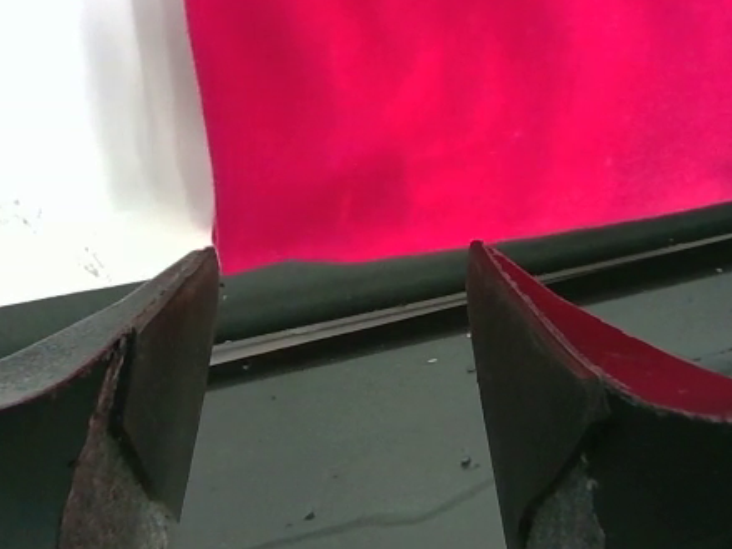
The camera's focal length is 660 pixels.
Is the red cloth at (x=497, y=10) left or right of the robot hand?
Right!

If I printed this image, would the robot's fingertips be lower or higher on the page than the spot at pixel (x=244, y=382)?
Higher

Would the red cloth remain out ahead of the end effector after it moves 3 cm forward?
yes

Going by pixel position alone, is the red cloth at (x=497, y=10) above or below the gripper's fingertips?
Above

